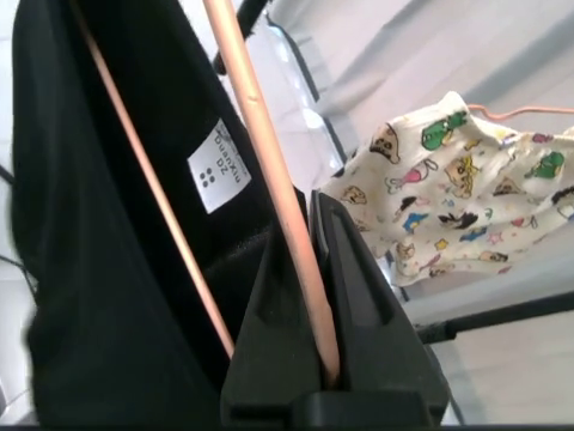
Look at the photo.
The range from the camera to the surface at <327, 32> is 174.4 centimeters.
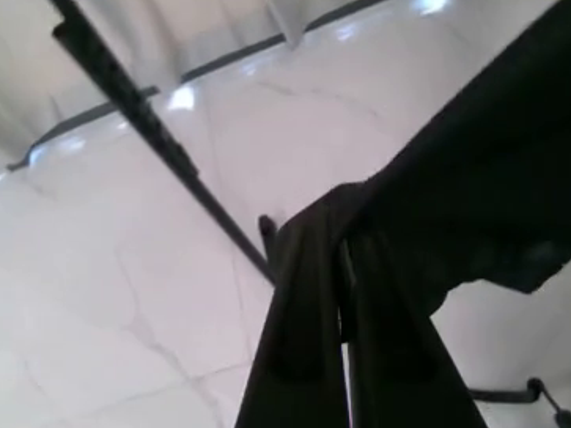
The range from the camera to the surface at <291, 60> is 152.1 centimeters.
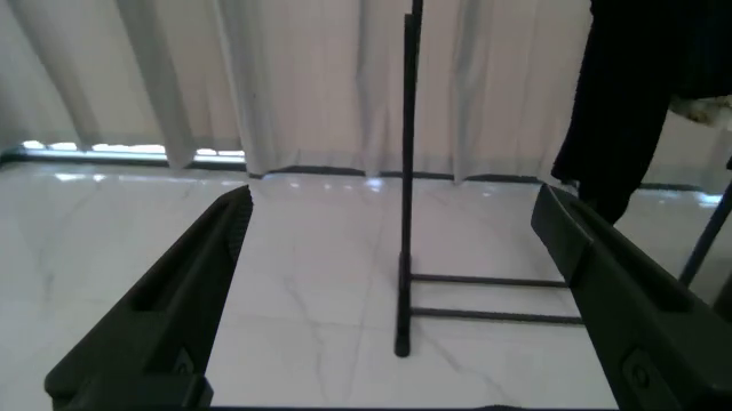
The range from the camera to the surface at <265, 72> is 161.6 centimeters.
